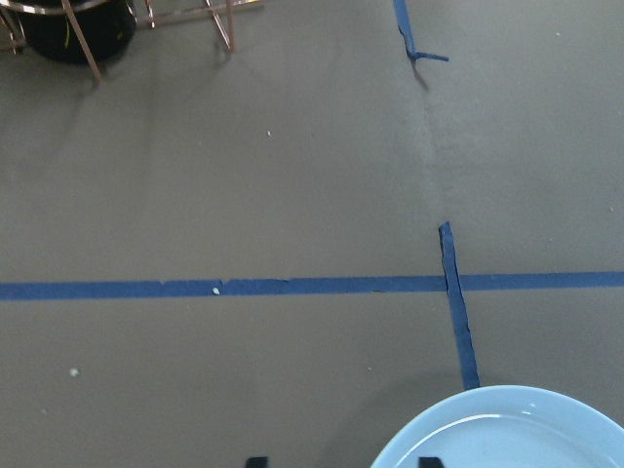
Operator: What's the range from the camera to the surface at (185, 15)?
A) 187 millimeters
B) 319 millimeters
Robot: B)
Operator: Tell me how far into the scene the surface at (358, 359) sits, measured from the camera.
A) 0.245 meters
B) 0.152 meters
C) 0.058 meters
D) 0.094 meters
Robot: A)
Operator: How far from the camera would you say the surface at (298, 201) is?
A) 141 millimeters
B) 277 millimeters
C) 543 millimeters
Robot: B)
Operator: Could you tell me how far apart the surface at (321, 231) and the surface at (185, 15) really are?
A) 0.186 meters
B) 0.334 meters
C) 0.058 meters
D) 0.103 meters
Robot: A)
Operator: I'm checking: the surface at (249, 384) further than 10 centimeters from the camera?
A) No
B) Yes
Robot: B)
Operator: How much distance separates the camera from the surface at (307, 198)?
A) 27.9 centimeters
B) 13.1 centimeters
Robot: A)
